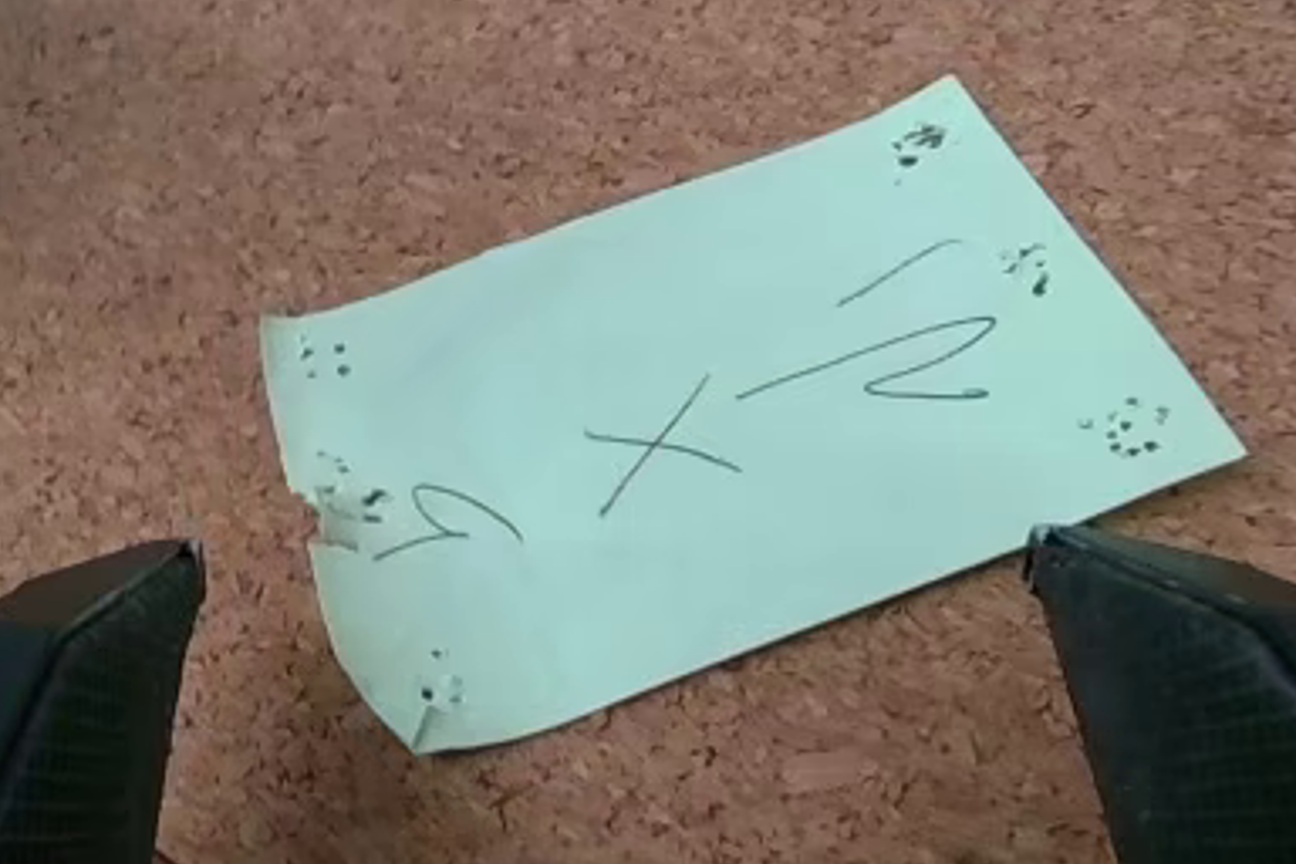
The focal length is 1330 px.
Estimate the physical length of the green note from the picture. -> 77 mm
